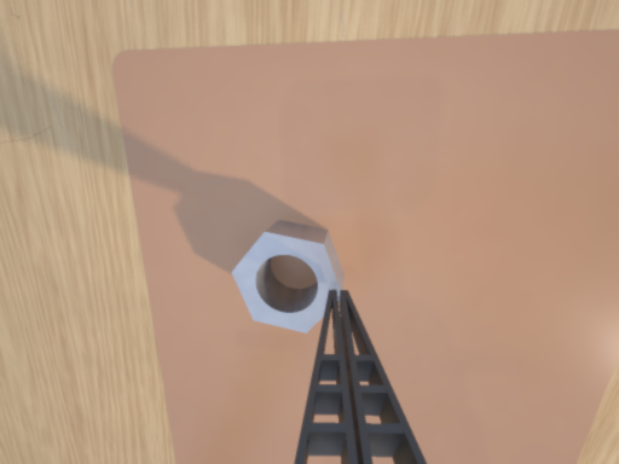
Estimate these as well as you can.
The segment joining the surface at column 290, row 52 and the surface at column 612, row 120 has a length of 11.4 centimeters.
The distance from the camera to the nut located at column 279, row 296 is 11.5 centimeters.
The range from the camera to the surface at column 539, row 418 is 12.4 centimeters.
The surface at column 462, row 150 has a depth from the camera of 9.9 centimeters.
